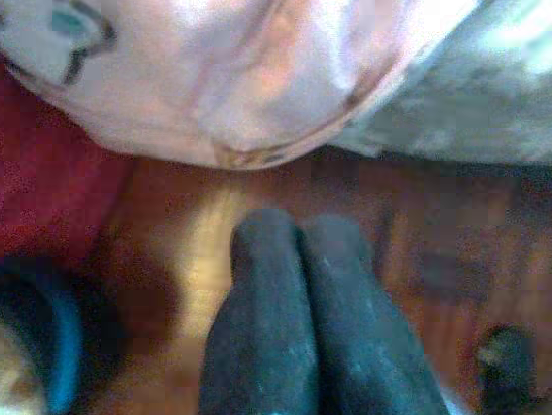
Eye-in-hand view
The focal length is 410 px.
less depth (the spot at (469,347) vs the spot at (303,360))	The spot at (303,360).
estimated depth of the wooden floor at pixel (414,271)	66.0 cm.
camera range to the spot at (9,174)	39.0 cm.
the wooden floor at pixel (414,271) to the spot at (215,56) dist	50.9 cm.
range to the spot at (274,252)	7.4 cm.
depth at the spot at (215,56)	28.0 cm.
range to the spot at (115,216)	67.4 cm.
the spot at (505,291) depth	65.6 cm.
